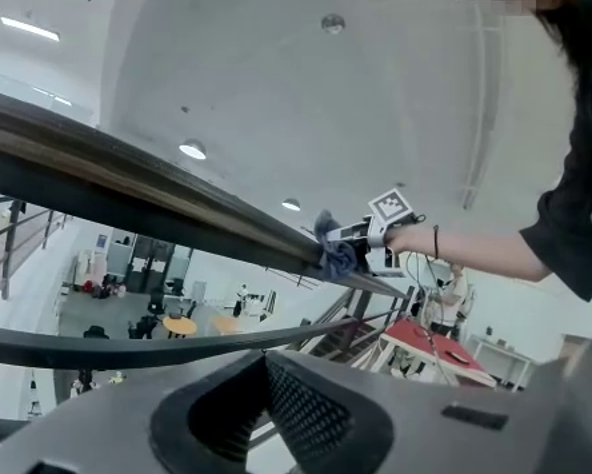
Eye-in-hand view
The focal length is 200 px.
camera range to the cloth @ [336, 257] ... 18 inches
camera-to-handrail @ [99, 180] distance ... 5 inches
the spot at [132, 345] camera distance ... 8 inches
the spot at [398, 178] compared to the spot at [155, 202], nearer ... The spot at [155, 202]
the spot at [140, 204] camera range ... 7 inches
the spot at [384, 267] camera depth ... 15 inches
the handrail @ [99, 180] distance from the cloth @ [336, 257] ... 17 inches
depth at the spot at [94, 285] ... 199 inches
